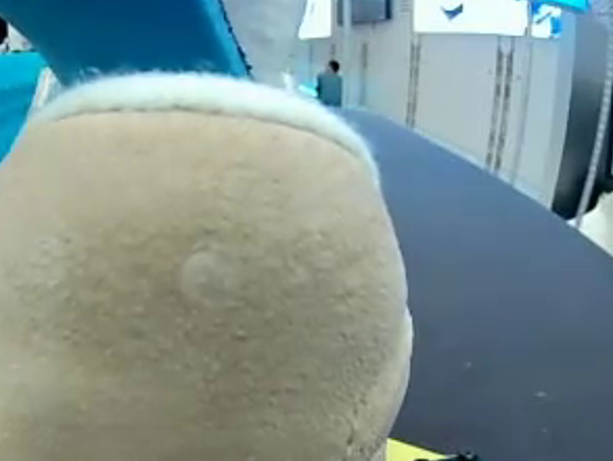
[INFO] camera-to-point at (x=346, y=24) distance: 18.0 feet
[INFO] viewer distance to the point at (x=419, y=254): 1.0 feet
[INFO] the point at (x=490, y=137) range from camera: 12.4 feet
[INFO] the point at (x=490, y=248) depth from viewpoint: 1.1 feet
